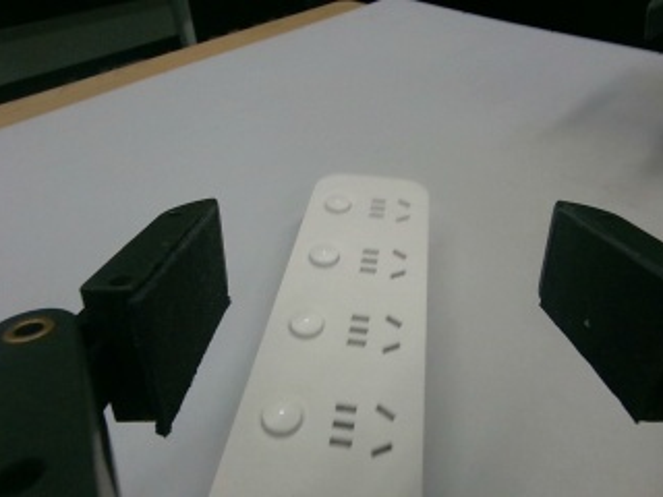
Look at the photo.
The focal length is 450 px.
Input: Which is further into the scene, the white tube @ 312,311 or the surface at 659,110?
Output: Not found
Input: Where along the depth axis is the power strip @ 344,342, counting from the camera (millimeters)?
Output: 190
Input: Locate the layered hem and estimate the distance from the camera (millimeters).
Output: Not in view
